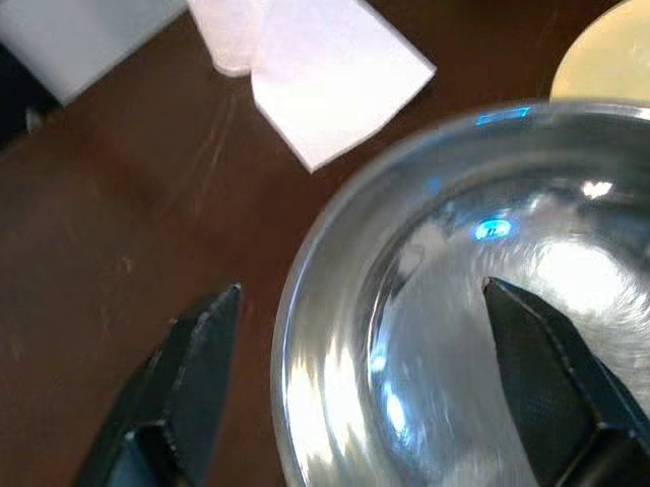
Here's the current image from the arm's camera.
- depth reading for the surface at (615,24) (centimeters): 22.4
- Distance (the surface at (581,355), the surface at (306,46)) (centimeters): 23.3
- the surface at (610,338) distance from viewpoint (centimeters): 13.6
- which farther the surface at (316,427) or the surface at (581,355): surface at (316,427)
